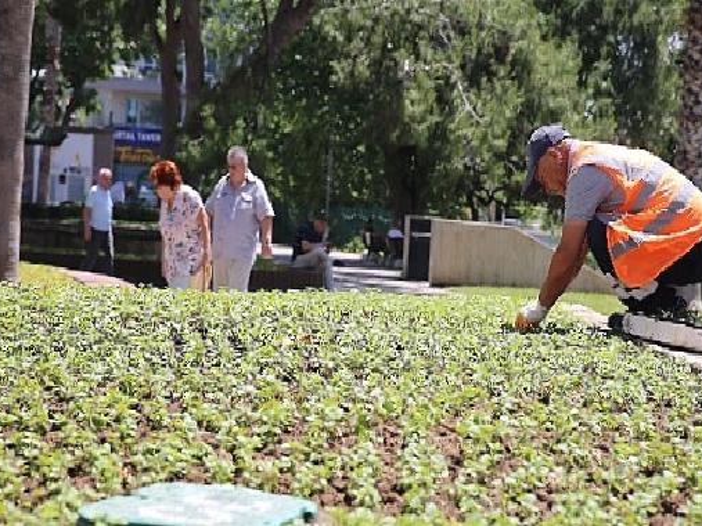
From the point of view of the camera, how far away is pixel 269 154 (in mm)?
30156

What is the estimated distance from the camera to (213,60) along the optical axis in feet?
154

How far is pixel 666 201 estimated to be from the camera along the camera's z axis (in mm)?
8609

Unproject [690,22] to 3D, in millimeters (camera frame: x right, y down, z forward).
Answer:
(4780, -3385, 20601)

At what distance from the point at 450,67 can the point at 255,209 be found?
16.7m

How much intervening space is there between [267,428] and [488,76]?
2491 cm

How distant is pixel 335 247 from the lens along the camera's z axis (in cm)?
5457

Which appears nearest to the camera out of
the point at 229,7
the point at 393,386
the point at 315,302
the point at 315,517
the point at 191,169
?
the point at 315,517

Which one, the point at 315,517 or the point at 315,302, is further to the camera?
the point at 315,302

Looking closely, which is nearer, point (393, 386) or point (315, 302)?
point (393, 386)

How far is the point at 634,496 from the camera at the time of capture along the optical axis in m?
4.87

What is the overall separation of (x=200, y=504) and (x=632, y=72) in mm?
32527

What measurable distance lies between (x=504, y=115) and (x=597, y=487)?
23967mm

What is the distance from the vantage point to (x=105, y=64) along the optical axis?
141ft

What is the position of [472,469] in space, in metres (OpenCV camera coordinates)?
(0.42, 0.71, 5.00)

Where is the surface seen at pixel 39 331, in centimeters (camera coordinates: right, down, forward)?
(-161, 35, 758)

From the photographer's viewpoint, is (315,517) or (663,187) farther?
(663,187)

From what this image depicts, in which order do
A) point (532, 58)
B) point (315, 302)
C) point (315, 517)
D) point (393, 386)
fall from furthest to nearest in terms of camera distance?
point (532, 58) → point (315, 302) → point (393, 386) → point (315, 517)

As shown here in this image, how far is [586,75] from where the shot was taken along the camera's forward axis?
111ft

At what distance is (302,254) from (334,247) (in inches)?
1312

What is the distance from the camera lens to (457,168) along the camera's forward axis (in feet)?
96.3

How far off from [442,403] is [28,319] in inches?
116

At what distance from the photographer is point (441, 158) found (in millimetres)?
29064
